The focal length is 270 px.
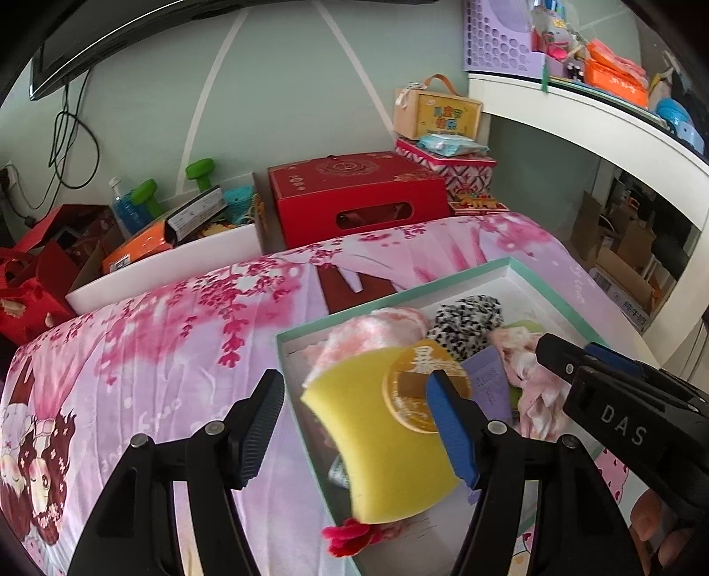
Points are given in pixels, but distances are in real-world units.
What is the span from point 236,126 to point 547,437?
28.62 inches

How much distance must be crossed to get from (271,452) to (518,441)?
178 millimetres

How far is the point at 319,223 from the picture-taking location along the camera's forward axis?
0.439 metres

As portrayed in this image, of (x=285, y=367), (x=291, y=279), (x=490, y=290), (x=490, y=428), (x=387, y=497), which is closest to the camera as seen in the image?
(x=490, y=428)

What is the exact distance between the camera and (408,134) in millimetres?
550

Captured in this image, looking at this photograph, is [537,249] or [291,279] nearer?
[291,279]

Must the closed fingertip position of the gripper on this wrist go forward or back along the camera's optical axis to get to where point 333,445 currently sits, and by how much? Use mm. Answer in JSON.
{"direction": "forward", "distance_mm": 54}

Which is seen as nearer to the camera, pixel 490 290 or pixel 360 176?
pixel 490 290

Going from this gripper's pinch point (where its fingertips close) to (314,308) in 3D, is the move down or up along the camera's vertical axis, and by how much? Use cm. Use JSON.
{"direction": "up", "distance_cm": 3.1}

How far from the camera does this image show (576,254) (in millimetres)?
1163

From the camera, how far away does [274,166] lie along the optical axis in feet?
1.904

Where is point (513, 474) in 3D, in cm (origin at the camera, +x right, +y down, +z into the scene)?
(4.1, 4.4, 5.2)

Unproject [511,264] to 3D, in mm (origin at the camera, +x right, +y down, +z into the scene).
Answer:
(197, -51, 297)

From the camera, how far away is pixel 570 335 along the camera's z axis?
0.230 meters

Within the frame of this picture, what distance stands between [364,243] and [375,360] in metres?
0.248

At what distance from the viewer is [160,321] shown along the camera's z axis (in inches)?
11.00

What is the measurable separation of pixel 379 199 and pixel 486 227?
0.193m

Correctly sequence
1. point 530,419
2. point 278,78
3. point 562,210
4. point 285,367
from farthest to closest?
point 562,210 → point 278,78 → point 285,367 → point 530,419

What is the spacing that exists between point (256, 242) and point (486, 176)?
1.819 feet

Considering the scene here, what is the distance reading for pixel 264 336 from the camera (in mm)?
264

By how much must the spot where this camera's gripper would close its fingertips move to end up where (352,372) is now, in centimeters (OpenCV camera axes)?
(0.0, 0.2, 1.5)

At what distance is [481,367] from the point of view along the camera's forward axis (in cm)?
16.6

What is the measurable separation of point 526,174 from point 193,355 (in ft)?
3.895

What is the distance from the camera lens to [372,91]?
52.0 cm

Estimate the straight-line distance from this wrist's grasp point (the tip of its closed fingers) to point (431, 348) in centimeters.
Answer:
4.8

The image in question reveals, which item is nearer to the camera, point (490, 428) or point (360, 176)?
point (490, 428)

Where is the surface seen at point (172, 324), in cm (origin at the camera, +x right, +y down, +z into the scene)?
(-21.8, 2.3, 27.7)
